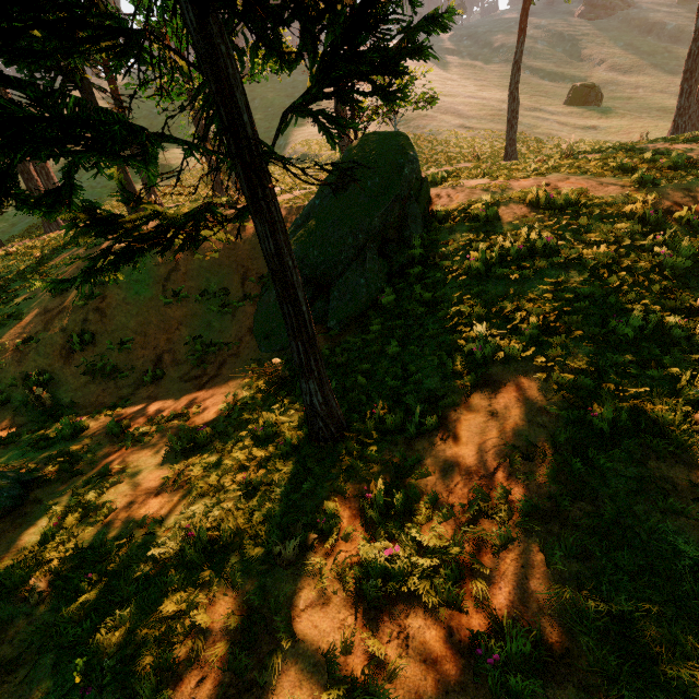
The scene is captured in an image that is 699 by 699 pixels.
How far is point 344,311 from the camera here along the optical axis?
28.6ft

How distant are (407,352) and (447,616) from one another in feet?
15.3

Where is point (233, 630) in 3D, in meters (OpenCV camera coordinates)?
(-1.15, 2.78, 3.46)

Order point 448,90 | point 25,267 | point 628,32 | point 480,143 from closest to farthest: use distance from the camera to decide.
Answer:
point 25,267, point 480,143, point 448,90, point 628,32

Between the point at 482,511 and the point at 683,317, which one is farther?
the point at 683,317

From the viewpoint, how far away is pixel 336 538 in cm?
425

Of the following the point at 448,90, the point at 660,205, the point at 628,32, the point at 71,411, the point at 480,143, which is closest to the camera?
the point at 660,205

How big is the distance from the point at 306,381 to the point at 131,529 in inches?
126

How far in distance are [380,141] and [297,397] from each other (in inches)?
279

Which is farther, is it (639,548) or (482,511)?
(482,511)

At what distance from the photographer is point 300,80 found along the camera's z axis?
52.7 meters

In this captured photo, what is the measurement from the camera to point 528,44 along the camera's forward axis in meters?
70.2

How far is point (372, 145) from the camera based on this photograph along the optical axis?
9.40 metres

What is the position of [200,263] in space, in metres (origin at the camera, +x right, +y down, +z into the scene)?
(-4.68, -2.69, 10.96)

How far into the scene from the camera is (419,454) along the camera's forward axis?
518 centimetres

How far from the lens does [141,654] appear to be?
11.0 feet

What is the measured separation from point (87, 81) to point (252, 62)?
64.6 feet

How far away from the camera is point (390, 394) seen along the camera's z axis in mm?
6680

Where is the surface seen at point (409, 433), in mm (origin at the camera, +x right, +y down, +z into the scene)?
(948, 1331, 5566)

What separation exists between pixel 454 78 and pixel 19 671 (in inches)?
3293

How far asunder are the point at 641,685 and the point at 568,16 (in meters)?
113

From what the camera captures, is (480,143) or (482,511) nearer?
(482,511)

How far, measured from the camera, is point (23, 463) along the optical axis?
7.10 metres
